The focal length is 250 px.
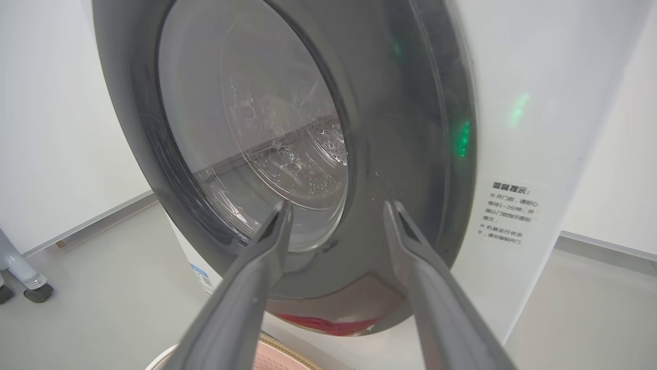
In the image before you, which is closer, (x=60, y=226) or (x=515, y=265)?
(x=515, y=265)

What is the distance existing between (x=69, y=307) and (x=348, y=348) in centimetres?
78.3

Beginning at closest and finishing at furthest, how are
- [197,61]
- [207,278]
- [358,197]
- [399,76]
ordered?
[399,76]
[358,197]
[197,61]
[207,278]

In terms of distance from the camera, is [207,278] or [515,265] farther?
[207,278]

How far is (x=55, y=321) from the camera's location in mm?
609

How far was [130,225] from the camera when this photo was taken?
96.6 centimetres

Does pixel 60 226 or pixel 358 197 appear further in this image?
pixel 60 226

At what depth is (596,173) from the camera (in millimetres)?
561

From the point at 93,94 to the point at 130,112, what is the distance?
2.290ft

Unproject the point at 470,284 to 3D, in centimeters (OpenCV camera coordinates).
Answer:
(12.0, 6.9, 20.8)

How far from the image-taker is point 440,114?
5.42 inches

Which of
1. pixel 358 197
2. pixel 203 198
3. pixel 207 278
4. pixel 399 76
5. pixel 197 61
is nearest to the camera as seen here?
pixel 399 76

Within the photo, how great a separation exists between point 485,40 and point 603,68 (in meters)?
0.056

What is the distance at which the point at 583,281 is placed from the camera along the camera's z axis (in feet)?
2.022

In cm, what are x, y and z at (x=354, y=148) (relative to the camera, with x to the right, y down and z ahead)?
(1.9, -3.7, 17.4)

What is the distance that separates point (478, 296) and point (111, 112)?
1.136 metres

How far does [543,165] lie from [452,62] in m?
0.082

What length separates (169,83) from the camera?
1.047 ft

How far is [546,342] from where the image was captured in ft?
1.643

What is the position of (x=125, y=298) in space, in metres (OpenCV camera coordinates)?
(-0.549, 0.263, 0.669)

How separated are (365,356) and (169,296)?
1.878 feet

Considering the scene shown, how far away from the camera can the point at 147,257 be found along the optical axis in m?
0.807

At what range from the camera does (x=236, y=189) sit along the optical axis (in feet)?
1.287
